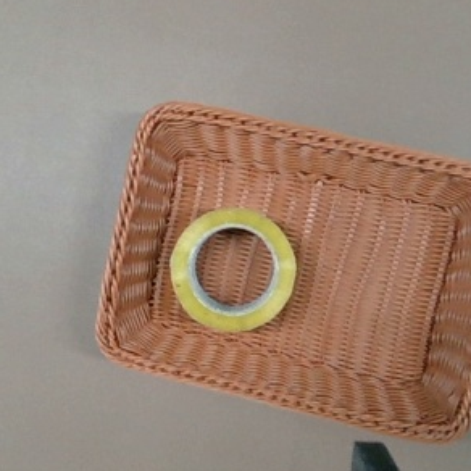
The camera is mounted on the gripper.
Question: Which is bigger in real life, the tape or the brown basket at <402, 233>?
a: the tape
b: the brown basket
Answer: b

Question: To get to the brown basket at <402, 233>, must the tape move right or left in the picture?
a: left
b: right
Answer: b

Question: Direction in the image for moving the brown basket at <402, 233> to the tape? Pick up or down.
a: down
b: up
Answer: a

